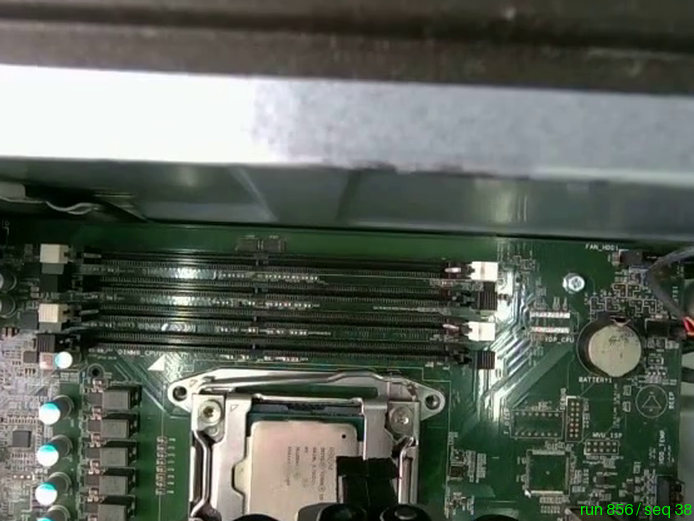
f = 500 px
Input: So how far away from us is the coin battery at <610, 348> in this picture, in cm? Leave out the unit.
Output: 18.5
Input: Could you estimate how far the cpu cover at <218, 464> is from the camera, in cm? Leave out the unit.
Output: 17.5
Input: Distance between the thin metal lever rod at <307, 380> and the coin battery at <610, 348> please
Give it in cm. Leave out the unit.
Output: 11.2
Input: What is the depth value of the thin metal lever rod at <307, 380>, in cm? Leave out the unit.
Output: 18.1
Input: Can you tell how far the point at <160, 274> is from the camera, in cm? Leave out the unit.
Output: 18.0
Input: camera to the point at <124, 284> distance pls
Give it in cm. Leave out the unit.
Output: 17.8
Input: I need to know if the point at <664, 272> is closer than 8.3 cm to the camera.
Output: Nope
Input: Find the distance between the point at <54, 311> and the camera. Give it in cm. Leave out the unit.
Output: 16.1
